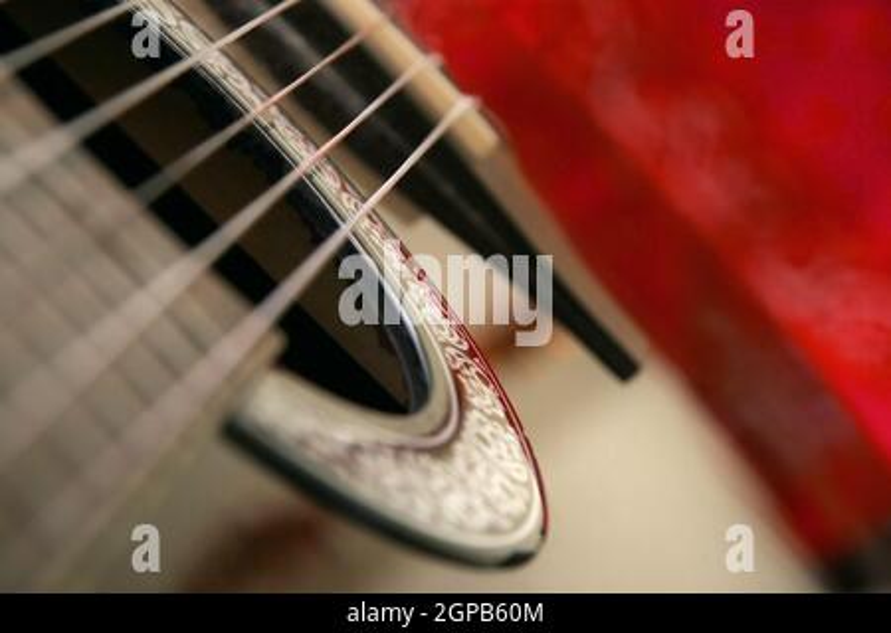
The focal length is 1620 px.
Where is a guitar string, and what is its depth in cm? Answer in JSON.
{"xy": [222, 359], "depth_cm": 52.9}
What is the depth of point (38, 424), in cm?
47.9
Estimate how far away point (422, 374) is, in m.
0.653
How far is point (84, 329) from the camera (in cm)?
51.2
